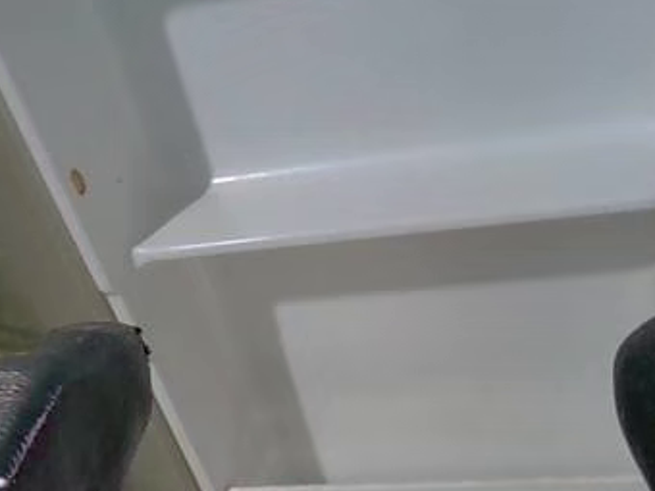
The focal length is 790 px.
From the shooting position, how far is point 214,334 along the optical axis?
0.557 meters

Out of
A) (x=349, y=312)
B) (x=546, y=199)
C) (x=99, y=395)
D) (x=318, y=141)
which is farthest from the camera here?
(x=349, y=312)

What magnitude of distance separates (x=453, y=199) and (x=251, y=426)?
0.907ft

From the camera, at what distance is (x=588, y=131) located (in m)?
0.445

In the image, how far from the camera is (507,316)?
536mm

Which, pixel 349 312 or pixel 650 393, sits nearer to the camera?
pixel 650 393

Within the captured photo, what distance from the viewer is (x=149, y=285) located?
1.619 feet

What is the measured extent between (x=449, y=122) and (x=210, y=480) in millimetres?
310

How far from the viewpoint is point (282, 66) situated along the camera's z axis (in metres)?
0.461

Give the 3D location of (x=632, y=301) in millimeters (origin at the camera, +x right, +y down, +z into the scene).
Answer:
(201, 37, 505)

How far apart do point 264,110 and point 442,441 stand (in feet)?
1.024

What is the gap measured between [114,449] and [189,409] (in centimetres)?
46.3

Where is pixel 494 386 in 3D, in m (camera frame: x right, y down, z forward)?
(0.126, 0.106, 0.576)

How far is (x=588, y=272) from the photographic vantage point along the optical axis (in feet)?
1.646

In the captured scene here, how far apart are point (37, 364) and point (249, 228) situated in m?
0.384

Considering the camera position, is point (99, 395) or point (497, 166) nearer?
point (99, 395)

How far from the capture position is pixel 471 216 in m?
0.418

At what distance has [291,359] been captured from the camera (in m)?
0.605

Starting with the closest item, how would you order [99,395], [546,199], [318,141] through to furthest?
1. [99,395]
2. [546,199]
3. [318,141]

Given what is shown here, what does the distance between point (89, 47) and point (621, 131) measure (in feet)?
0.980

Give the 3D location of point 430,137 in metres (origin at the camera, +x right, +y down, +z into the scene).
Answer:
(0.061, -0.063, 0.468)

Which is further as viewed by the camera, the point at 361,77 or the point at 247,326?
the point at 247,326

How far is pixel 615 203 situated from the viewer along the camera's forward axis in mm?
403
